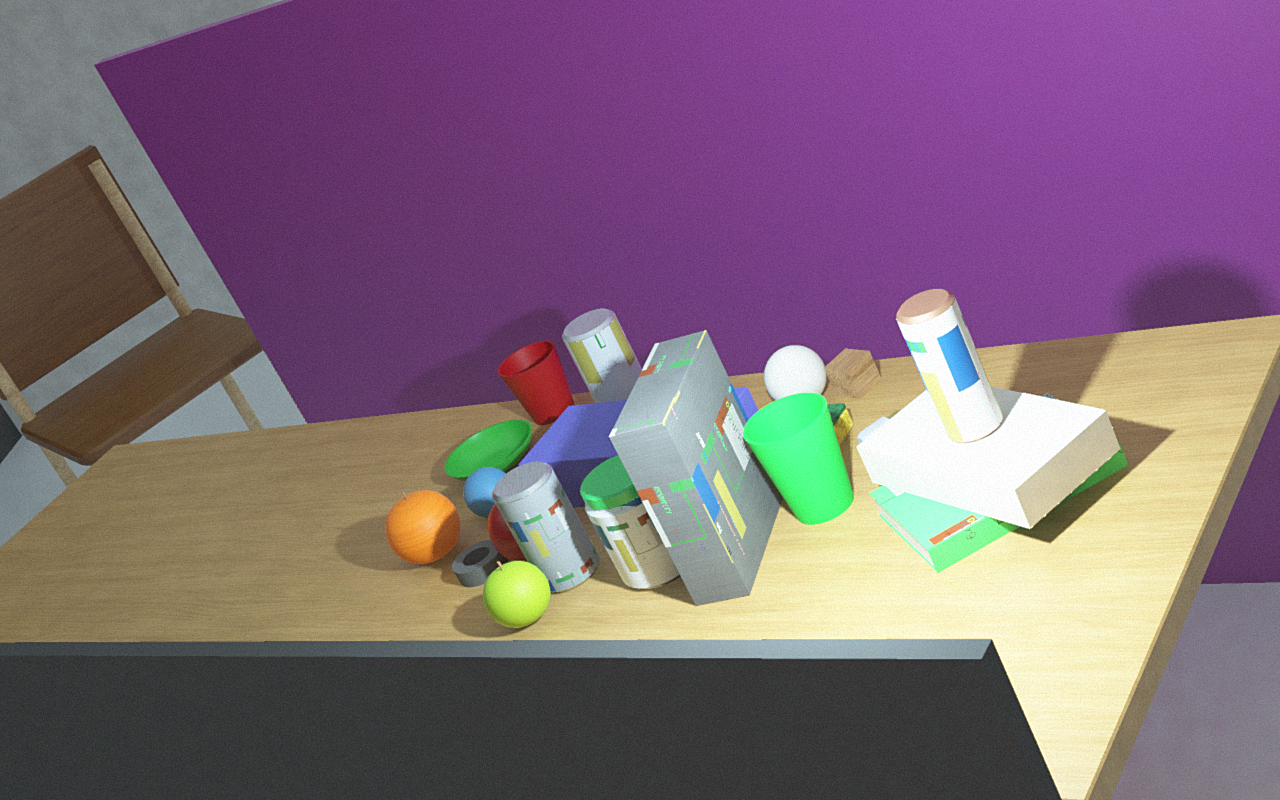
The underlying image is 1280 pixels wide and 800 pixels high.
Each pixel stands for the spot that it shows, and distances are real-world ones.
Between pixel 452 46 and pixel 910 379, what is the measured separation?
2.979ft

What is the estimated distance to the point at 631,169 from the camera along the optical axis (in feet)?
8.14

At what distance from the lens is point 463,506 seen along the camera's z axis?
2.13m

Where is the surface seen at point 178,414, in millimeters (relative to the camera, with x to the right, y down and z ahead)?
(-1188, 37, 4763)

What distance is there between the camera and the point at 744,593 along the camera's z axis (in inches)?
67.33

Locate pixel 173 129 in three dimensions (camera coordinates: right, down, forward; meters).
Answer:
(-0.727, -0.422, 2.885)

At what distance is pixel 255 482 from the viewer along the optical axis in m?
2.47

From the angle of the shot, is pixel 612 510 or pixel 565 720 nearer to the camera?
pixel 565 720

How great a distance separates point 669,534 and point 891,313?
0.81 m

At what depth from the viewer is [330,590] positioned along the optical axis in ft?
6.87

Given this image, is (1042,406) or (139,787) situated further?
(139,787)

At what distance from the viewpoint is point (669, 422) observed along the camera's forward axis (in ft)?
5.38

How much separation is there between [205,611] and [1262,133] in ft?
4.33

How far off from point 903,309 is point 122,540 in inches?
51.67

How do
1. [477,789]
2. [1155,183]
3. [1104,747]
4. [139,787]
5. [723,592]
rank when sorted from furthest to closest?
1. [1155,183]
2. [139,787]
3. [723,592]
4. [477,789]
5. [1104,747]

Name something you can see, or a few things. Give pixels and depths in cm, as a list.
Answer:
- ball (481, 490): 203.9 cm
- block (852, 373): 193.3 cm

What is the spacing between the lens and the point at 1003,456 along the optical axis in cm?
159.4

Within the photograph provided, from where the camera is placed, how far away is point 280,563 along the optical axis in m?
2.21
